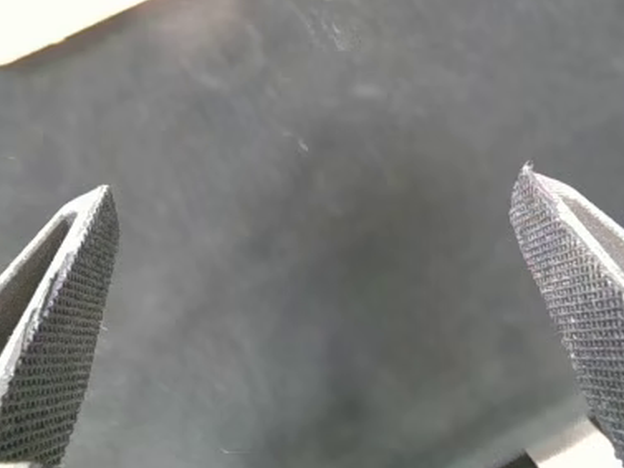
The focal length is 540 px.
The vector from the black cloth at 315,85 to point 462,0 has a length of 148 mm.
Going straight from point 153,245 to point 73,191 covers 82 mm.
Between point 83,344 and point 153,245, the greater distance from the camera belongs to point 153,245.
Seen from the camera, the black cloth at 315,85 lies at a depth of 428 mm.
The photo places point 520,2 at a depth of 451 mm.
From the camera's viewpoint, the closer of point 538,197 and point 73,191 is point 538,197.
